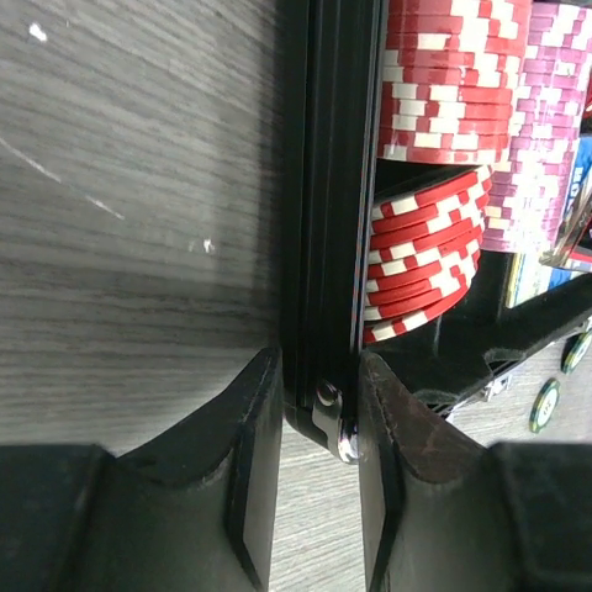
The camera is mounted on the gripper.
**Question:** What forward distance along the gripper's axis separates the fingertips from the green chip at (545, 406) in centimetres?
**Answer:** 9.4

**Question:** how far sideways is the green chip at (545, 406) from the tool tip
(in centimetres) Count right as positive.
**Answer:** 15.4

